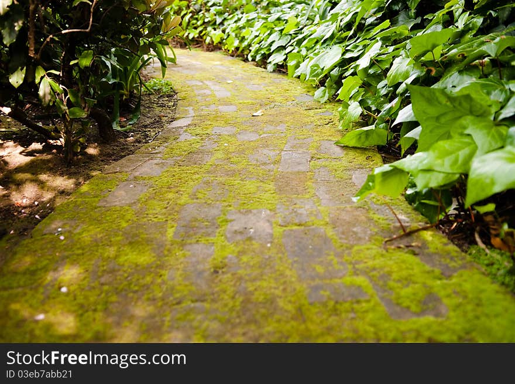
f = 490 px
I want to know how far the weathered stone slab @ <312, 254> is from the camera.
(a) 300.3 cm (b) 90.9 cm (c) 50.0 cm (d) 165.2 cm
(b)
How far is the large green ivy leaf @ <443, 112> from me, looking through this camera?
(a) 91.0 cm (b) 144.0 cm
(a)
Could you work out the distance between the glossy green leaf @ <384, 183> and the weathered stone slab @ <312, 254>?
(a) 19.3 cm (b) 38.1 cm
(a)
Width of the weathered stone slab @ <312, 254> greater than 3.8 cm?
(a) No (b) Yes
(b)
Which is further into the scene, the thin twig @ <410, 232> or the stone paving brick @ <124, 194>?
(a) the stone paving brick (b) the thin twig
(a)
